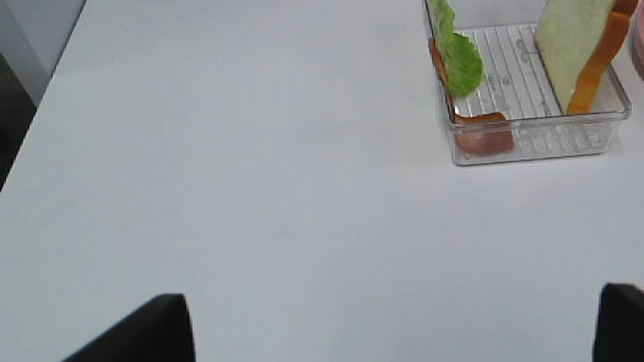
Query: Sideways move to line up with the lettuce near (461,58), please. Round it.
Result: 7 centimetres to the right
Query: Distance from the jaw tips to the lettuce near (461,58) along the approach axis? Round it.
Result: 40 centimetres
